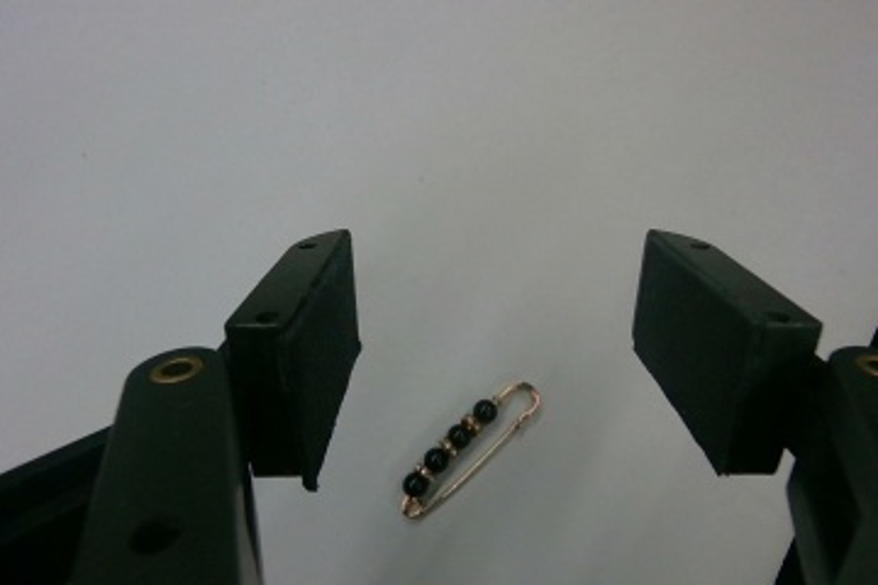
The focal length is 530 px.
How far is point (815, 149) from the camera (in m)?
0.212
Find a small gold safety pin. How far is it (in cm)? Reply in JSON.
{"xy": [437, 459], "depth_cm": 15.9}
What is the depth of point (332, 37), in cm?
24.3
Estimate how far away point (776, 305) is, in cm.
7.7
